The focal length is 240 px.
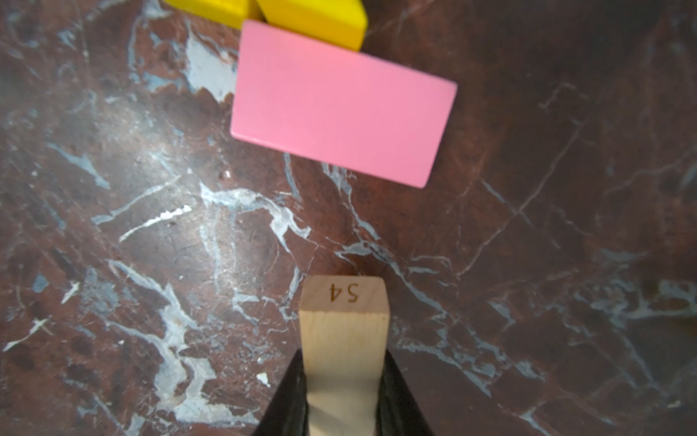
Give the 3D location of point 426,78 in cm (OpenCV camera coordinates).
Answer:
(2.4, -3.7, 6.9)

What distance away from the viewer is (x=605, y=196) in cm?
9.6

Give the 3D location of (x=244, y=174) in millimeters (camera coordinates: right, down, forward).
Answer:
(-36, -15, 89)

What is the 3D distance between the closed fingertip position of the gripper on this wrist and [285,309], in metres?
0.03

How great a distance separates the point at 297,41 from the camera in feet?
0.22

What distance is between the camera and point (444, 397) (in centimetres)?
12.0

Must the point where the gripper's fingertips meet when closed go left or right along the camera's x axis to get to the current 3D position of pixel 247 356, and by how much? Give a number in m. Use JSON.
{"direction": "left", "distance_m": 0.043}

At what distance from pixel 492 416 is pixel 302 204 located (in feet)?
0.46

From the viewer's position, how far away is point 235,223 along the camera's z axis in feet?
0.31

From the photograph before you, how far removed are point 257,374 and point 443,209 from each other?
10.7 cm

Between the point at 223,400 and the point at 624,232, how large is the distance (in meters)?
0.19

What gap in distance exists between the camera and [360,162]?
0.245 feet

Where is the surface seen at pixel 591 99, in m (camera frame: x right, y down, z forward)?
(0.089, -0.039, 0.087)

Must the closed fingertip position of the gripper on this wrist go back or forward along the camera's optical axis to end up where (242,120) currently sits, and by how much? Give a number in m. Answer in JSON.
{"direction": "back", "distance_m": 0.025}

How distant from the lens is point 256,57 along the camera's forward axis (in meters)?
0.07

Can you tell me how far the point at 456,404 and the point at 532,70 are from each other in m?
0.14

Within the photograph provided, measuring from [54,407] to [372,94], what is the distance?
0.19 meters

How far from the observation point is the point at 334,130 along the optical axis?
7.2cm

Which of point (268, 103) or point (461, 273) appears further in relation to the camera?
point (461, 273)

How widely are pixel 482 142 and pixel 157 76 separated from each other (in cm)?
11.4

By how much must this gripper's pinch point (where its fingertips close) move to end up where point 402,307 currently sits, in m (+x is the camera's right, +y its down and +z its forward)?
(0.025, -0.015, 0.010)

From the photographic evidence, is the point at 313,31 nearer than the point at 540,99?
Yes

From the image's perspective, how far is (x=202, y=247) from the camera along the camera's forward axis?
0.10 m

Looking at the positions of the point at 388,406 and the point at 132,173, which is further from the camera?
the point at 132,173

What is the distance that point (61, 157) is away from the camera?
0.281ft

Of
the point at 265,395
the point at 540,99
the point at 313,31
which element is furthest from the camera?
the point at 265,395

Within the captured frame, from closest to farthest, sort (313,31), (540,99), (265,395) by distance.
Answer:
(313,31), (540,99), (265,395)
